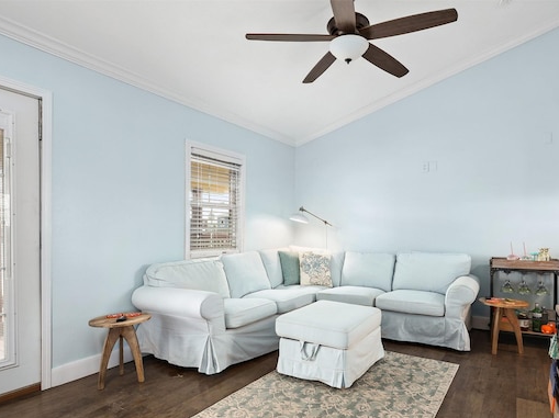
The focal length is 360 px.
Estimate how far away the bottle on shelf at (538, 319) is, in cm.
360.9
